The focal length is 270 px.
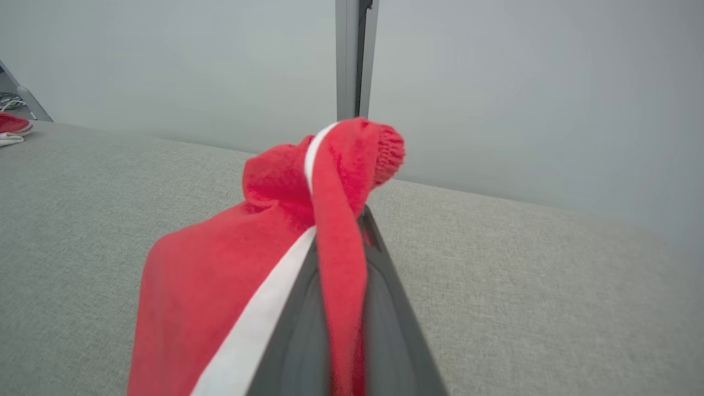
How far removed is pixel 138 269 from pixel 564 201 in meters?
0.686

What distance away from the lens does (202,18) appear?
46.3 centimetres

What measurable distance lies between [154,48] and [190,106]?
127 millimetres

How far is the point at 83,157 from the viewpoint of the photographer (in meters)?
0.312

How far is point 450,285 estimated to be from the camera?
0.205m

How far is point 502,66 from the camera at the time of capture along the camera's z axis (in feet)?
1.316

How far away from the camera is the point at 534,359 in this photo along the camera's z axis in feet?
0.559

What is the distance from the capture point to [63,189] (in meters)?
0.264

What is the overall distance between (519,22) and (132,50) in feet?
2.349

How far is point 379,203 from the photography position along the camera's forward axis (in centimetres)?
27.4

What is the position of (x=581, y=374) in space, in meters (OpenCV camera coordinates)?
(0.150, 0.117, 0.165)

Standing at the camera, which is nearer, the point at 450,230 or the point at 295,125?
the point at 450,230

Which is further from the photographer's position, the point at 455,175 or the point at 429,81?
the point at 455,175

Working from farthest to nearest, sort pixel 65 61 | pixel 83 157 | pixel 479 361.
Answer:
pixel 65 61, pixel 83 157, pixel 479 361

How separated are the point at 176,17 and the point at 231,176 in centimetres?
40.0

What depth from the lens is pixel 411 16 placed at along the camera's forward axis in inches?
15.33

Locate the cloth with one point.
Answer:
(220, 275)

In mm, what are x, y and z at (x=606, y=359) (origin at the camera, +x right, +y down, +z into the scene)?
(175, 112, 171)
